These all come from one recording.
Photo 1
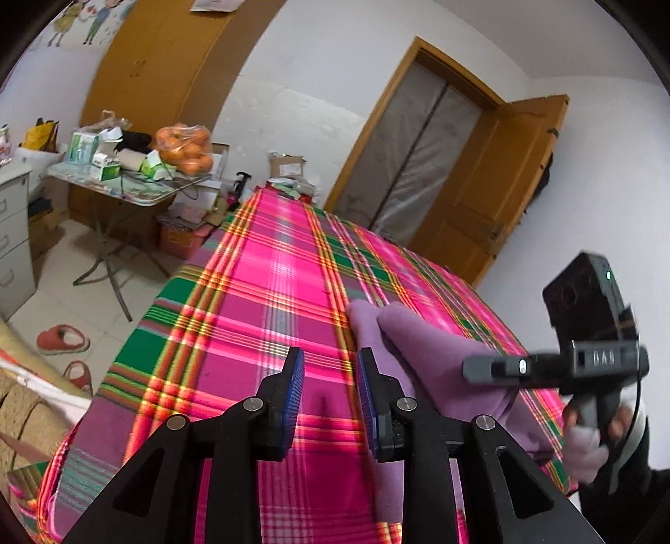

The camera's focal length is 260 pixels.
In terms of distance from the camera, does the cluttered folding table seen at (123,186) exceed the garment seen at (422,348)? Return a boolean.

True

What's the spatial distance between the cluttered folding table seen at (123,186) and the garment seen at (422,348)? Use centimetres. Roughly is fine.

About 88 centimetres.

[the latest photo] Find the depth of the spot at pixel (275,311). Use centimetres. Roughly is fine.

About 25 centimetres.

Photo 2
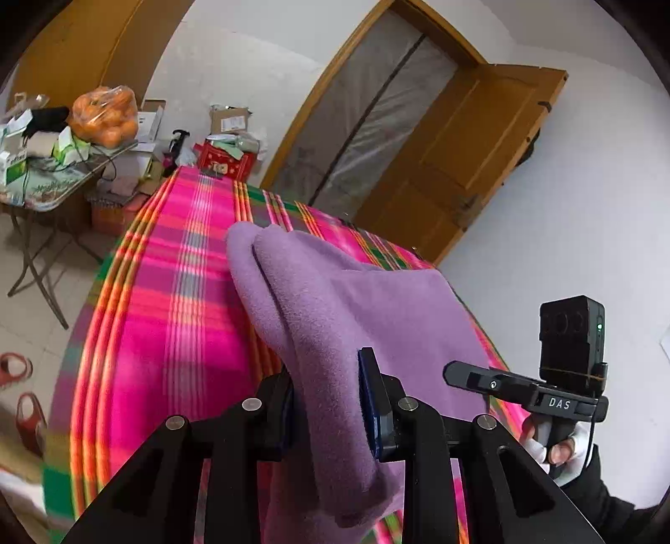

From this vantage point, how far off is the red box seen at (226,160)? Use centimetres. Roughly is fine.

About 111 centimetres.

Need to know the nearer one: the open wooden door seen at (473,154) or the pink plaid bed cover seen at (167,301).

The pink plaid bed cover.

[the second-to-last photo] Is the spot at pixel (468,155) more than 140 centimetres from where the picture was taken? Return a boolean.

True

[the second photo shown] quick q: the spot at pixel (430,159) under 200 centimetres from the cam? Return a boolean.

True

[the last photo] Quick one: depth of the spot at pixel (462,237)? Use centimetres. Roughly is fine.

About 131 centimetres.

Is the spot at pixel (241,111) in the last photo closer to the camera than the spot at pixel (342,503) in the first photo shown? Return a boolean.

False

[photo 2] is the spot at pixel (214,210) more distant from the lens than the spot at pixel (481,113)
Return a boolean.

False

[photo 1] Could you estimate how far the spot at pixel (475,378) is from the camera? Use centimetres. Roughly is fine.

About 14 centimetres.

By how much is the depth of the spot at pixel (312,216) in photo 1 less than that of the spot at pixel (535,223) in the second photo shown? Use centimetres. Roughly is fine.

33 centimetres.

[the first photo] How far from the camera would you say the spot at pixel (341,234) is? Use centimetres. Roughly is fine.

About 59 centimetres.

